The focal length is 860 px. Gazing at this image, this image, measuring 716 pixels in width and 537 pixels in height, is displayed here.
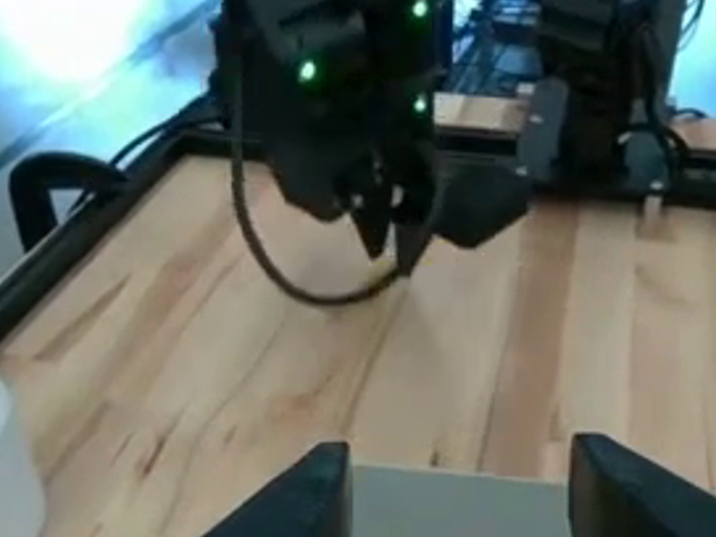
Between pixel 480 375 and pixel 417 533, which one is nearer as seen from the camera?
pixel 417 533

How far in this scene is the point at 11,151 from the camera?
2.733 m

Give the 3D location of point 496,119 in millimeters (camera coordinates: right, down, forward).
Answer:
(135, -144, 842)

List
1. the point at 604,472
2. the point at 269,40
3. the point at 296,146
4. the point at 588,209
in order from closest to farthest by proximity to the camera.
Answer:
1. the point at 604,472
2. the point at 269,40
3. the point at 296,146
4. the point at 588,209

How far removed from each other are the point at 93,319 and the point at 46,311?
3.6 cm

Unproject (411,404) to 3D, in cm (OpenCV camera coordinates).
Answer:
(3.3, 8.2, 51.1)

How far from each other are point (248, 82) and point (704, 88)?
2932mm

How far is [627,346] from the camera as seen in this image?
55.2 centimetres

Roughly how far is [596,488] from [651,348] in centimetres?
48.6

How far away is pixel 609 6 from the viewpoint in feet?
2.008

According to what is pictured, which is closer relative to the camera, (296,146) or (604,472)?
(604,472)

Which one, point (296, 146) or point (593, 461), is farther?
point (296, 146)

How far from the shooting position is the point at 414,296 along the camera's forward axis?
2.000 feet

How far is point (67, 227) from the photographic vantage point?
2.188 feet

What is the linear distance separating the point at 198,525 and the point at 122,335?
18.1 centimetres

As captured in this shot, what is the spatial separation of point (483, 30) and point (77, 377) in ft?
8.953

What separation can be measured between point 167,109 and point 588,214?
2488mm

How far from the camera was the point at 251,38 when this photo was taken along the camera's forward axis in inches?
17.58

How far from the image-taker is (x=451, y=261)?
647 mm

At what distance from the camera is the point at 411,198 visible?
54.1 cm

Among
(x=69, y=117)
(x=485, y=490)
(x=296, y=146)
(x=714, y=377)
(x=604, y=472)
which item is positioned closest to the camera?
(x=604, y=472)

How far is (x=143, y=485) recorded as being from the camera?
0.462 m

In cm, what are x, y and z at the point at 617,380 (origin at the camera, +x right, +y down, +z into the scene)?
(16.2, 7.0, 52.4)
